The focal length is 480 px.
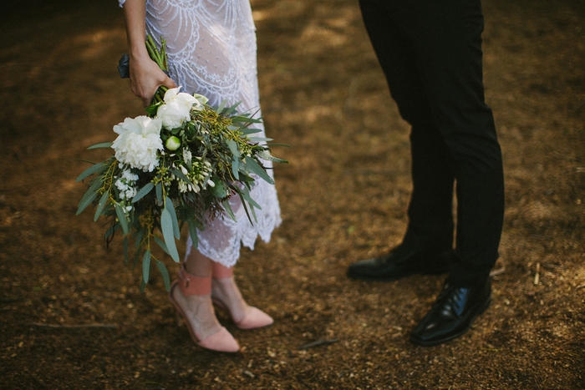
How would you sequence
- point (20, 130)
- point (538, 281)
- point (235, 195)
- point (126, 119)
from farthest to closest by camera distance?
point (20, 130) > point (538, 281) > point (235, 195) > point (126, 119)

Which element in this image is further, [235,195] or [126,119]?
[235,195]

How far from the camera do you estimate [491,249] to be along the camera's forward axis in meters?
1.76

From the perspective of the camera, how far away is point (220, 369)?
1827 mm

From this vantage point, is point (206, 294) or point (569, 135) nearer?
point (206, 294)

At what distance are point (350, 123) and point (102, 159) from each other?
5.78 ft

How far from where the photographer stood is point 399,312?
6.68 feet

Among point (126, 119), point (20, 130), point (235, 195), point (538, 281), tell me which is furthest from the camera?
point (20, 130)

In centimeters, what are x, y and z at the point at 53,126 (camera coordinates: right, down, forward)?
(-179, -51, 356)

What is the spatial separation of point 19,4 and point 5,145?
103 inches

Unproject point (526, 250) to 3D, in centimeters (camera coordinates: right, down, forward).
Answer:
(111, 26, 226)

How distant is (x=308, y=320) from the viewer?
2070 mm

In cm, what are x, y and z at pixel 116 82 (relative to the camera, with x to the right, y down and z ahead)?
(-153, -98, 415)

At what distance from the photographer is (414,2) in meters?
1.51

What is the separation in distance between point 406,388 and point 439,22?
4.06 ft

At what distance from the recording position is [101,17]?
524 cm

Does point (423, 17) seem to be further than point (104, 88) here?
No

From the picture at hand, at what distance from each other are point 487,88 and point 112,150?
2.77 m

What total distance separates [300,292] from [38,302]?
1.17m

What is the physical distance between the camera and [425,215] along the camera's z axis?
2096 millimetres

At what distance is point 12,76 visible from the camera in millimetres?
4164

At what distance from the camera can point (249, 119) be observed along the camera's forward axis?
148cm

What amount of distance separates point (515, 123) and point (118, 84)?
3.17 m
